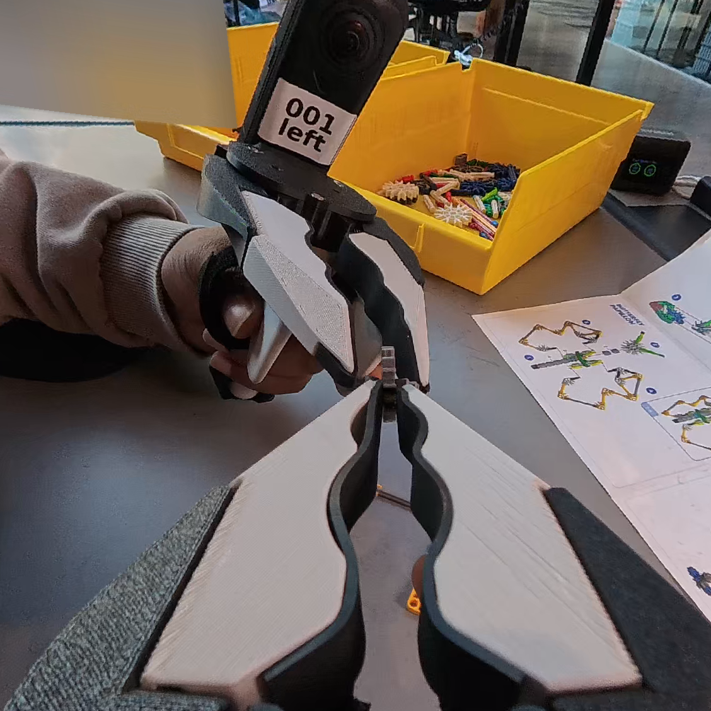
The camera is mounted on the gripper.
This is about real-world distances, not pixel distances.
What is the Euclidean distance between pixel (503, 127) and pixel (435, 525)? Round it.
64 centimetres
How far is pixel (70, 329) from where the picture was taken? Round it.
33 centimetres
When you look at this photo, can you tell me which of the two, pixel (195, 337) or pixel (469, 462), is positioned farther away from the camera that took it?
pixel (195, 337)
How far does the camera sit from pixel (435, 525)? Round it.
10 centimetres
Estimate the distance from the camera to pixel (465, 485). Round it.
9 centimetres
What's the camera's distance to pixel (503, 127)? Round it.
64 centimetres
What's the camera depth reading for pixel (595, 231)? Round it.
55 centimetres
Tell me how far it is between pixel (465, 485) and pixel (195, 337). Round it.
23 centimetres
